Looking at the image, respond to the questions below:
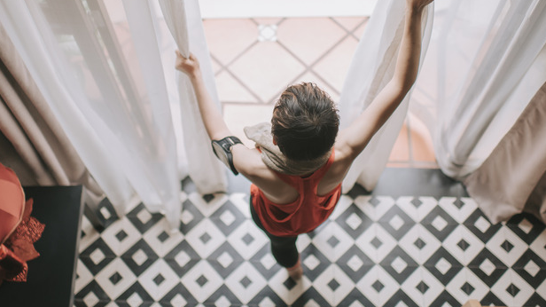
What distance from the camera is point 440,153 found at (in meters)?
2.01

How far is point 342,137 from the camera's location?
1.10m

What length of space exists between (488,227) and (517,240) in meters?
0.11

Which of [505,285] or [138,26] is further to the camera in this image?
[505,285]

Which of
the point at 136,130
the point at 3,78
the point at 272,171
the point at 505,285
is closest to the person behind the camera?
the point at 272,171

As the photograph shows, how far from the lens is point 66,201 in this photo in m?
1.48

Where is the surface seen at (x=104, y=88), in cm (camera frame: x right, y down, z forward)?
(-52, -20, 137)

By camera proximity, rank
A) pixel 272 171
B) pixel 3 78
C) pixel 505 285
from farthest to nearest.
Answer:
pixel 505 285 → pixel 3 78 → pixel 272 171

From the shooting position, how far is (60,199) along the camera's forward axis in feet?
4.84

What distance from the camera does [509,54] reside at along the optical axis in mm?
1479

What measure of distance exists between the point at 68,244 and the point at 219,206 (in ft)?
2.27

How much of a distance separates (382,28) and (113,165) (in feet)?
3.58

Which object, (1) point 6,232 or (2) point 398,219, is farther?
(2) point 398,219

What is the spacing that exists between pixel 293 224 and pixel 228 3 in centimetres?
156

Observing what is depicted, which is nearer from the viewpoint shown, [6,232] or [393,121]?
[6,232]

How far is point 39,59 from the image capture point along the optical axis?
127cm

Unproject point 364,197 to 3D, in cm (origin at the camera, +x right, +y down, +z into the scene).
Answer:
(40, 19, 199)

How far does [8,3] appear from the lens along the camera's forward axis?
112 cm

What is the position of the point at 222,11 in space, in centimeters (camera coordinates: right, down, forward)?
(-28, -77, 244)

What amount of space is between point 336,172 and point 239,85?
1.28 metres

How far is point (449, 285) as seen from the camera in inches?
71.6

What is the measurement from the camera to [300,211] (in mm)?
1187

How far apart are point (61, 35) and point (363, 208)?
1352 millimetres
